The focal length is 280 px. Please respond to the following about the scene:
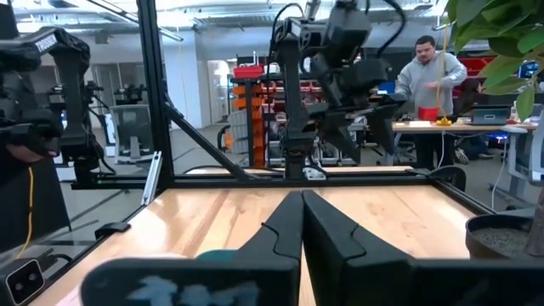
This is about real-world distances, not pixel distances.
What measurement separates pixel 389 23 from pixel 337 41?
181.62 inches

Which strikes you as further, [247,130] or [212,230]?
[247,130]

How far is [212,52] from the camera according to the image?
187.47 inches

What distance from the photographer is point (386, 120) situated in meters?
0.439

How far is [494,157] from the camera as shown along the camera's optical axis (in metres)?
3.676

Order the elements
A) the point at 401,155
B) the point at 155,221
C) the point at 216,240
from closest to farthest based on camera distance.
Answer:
the point at 216,240
the point at 155,221
the point at 401,155

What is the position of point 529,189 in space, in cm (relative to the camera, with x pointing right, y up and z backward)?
(219.2, -29.2, -234.3)

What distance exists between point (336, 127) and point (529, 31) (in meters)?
0.231

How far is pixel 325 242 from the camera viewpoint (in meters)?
0.071

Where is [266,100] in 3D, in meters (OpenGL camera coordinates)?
(-0.066, 0.506, -2.571)

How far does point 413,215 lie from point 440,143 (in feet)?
8.891

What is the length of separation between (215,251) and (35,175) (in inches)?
100.49

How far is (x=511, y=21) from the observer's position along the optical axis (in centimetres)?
21.9

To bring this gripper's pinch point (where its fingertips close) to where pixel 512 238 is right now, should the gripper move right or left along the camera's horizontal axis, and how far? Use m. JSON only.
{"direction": "right", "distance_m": 0.272}

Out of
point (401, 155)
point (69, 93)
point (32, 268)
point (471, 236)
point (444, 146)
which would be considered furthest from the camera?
point (401, 155)

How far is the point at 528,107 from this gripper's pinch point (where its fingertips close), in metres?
0.308

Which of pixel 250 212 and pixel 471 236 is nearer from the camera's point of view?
pixel 471 236

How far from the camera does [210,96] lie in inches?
191.87

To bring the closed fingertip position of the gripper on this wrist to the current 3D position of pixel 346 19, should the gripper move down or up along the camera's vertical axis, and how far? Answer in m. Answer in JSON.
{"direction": "up", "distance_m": 0.217}

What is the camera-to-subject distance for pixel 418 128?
2.299 m

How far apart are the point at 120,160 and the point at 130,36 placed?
2467 mm

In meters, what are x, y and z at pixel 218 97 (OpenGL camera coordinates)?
(-0.968, 1.021, -4.879)

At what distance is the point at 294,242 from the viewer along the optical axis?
65 millimetres

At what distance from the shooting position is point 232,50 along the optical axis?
477.2cm

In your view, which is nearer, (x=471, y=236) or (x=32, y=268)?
(x=471, y=236)

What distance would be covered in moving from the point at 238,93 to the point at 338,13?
7.991ft

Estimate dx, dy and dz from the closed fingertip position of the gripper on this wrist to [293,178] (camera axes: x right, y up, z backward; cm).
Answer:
(4.4, -4.4, -64.5)
